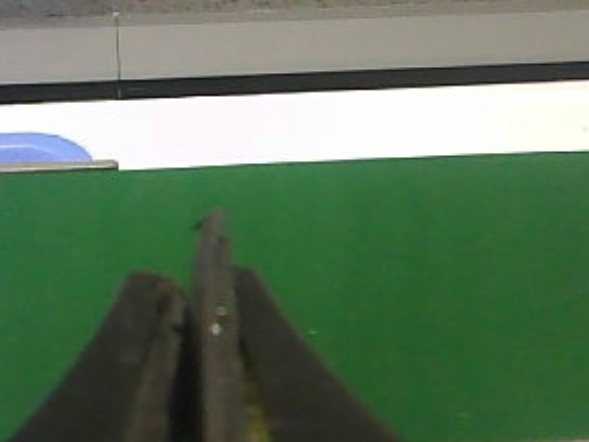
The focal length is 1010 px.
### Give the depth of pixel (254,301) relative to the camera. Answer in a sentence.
In this image, the depth of pixel (254,301) is roughly 4.1 in.

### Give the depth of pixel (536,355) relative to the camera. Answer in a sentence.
In this image, the depth of pixel (536,355) is roughly 13.4 in.

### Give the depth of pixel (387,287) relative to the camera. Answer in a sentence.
In this image, the depth of pixel (387,287) is roughly 14.2 in.

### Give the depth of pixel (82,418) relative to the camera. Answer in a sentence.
In this image, the depth of pixel (82,418) is roughly 3.2 in.

